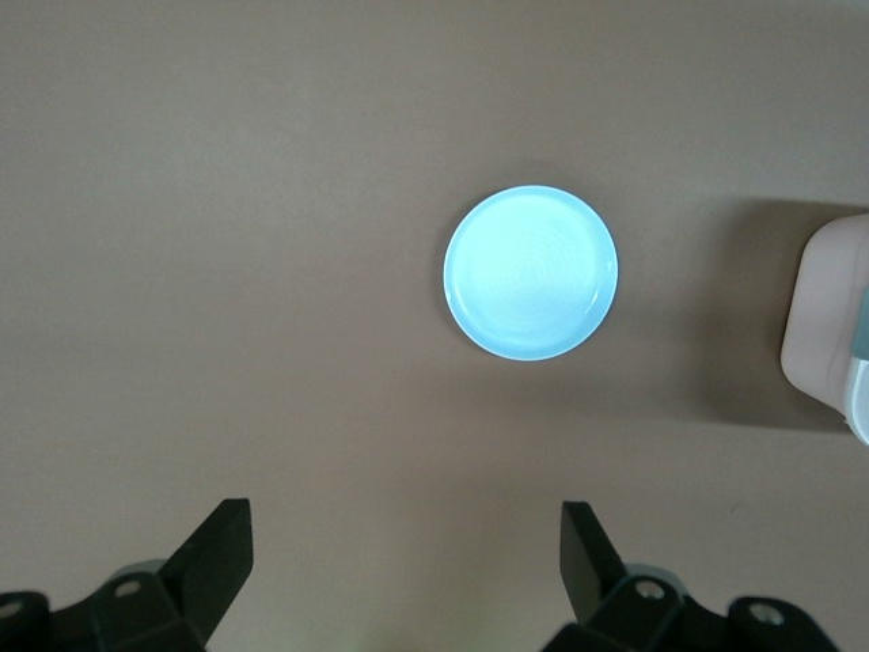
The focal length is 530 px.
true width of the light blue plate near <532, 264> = 18.5 cm
